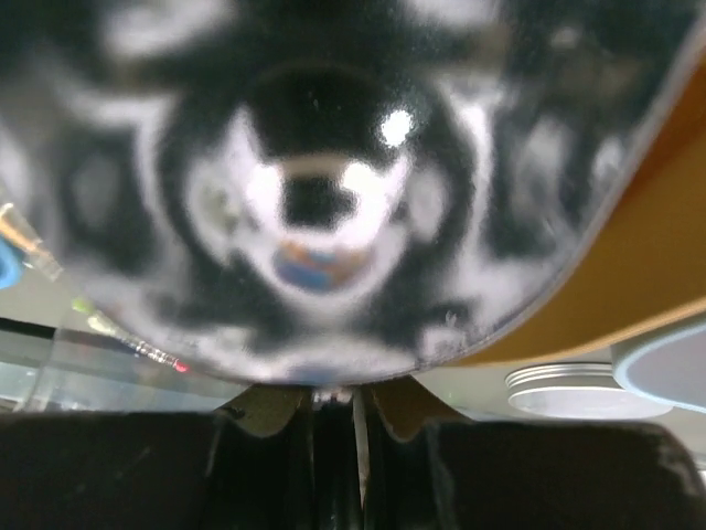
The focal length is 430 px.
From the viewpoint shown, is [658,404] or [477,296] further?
[658,404]

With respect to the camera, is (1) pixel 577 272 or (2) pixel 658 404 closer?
(1) pixel 577 272

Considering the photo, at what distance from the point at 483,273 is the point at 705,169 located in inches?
1.39

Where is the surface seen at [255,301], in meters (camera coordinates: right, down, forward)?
(-0.016, 0.006, 0.072)

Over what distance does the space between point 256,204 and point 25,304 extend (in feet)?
0.889

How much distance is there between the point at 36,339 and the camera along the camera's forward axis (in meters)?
0.331

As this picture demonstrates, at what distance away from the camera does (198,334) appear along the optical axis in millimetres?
74

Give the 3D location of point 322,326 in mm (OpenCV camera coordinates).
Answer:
(-5, 10, 75)

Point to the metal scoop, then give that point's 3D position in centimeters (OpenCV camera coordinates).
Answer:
(321, 188), at (-0.4, -1.1, 6.1)

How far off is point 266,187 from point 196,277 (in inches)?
0.75

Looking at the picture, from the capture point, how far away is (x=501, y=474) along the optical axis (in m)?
0.031

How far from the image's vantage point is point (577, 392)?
228mm

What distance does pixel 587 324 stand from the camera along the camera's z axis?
70 millimetres

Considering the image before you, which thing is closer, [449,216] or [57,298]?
[449,216]

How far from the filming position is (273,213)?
0.208 feet

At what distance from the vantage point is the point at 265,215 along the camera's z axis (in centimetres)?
6.4

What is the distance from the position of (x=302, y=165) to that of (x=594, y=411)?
0.272 m

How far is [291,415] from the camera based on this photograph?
2.73 inches
